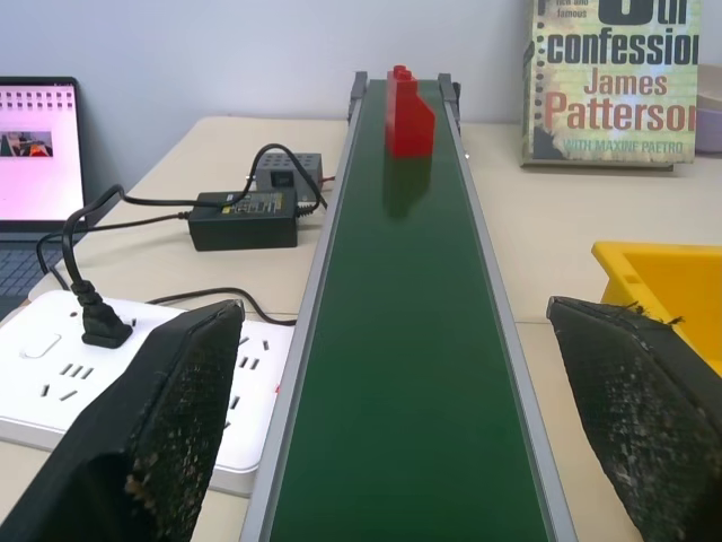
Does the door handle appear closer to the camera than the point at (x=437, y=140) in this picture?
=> I can't tell, because I don't see any door handle.
Find which of the point at (x=368, y=256) and the point at (x=89, y=180) lies farther from the camera. Answer in a sentence.
=> The point at (x=89, y=180) is the farther one.
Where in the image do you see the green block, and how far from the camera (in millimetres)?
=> The camera can't see the green block from here.
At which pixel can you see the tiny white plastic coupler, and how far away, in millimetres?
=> The camera can't see the tiny white plastic coupler from here.
Distance from the point at (x=595, y=124) to the point at (x=458, y=436)? Report lengths in millimetres. Tell me briefly.
=> approx 447 millimetres
